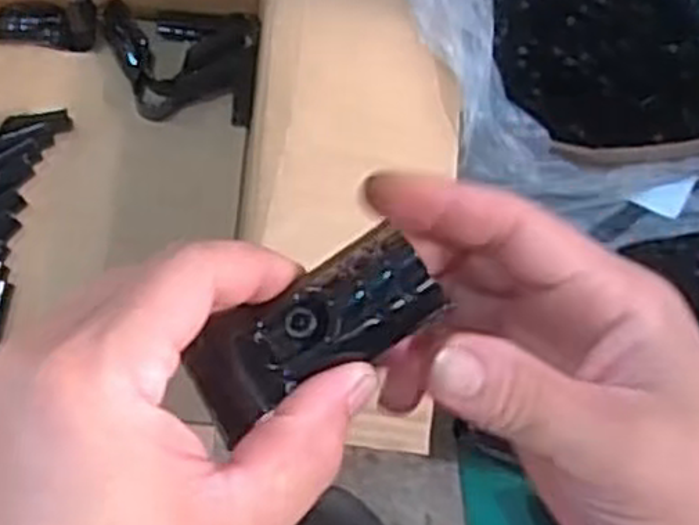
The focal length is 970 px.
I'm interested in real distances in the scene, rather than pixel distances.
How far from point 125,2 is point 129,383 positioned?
52.0 cm

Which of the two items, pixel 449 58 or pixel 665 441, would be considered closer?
pixel 665 441

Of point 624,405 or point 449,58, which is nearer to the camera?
point 624,405

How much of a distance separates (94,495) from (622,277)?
0.176 metres

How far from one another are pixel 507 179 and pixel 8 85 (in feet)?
1.230

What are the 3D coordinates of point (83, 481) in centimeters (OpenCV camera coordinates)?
(-6.5, 5.4, 24.0)

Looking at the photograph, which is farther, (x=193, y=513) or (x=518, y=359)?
(x=518, y=359)

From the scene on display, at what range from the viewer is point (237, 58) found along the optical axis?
0.710 metres

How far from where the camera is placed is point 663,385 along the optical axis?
1.027 feet

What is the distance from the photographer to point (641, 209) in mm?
715

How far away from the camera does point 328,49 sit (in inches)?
24.82

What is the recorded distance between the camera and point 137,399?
0.249 metres

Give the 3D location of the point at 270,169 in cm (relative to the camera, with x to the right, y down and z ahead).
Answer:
(-4.9, -5.8, 60.5)

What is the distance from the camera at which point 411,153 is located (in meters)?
0.638

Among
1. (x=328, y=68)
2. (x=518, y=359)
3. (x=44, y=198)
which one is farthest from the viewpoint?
(x=44, y=198)

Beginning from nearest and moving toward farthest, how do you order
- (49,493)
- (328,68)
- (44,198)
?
(49,493)
(328,68)
(44,198)

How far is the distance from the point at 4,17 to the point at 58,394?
55.8 centimetres

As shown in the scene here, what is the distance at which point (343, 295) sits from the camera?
29.9cm

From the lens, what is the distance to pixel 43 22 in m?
0.719

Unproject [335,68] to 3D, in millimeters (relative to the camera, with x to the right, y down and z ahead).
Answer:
(-9, -126, 632)

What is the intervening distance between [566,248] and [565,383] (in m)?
0.045

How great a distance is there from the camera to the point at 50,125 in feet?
2.299

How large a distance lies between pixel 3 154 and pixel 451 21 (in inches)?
13.01
